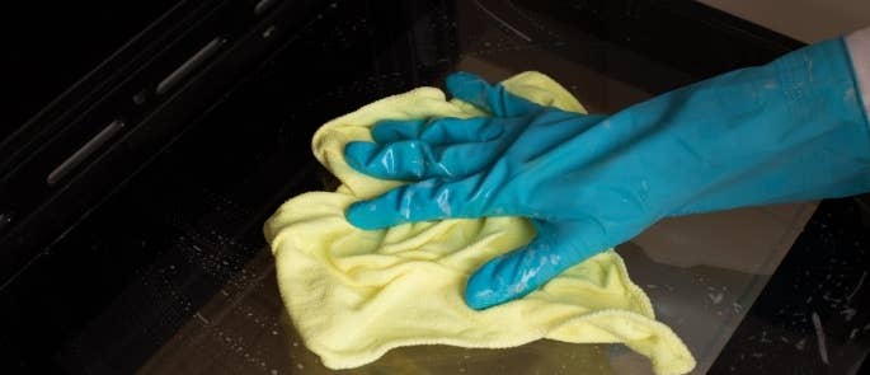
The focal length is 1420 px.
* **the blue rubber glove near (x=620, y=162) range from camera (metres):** 0.785
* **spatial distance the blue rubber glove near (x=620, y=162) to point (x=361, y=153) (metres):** 0.158
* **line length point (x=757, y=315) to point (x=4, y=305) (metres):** 0.444
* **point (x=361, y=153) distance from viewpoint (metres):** 0.845
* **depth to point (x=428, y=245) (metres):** 0.824
